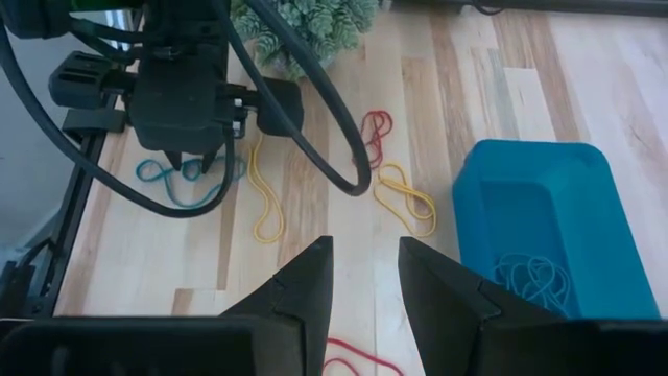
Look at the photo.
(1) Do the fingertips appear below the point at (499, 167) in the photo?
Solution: Yes.
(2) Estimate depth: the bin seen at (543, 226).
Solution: I'd estimate 34.5 cm.
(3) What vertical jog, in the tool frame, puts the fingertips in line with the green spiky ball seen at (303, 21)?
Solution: Moving 8.9 cm up aligns it.
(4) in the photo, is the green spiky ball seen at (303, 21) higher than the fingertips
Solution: Yes.
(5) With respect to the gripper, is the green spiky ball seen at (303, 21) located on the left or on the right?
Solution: From what I can see, left.
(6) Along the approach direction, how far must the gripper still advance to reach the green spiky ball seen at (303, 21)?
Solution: About 22.6 cm along the axis.
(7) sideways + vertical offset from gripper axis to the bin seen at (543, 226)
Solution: Shift 20.0 cm right and 9.9 cm down.
